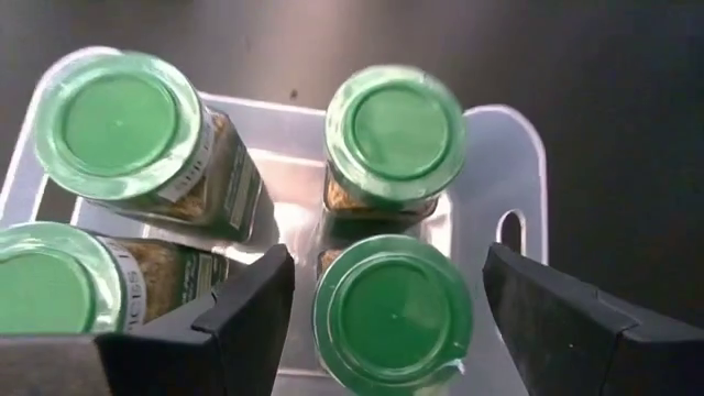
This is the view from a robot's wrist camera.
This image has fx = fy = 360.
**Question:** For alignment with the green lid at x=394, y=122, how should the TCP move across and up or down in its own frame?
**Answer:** right 0.1 centimetres, up 4.2 centimetres

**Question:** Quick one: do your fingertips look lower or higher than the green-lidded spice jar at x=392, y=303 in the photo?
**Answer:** higher

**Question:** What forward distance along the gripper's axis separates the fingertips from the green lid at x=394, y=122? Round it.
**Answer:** about 1 centimetre

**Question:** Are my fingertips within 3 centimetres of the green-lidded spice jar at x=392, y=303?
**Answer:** yes

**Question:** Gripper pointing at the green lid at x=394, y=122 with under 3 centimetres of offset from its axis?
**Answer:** no

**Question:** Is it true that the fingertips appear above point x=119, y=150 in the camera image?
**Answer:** no

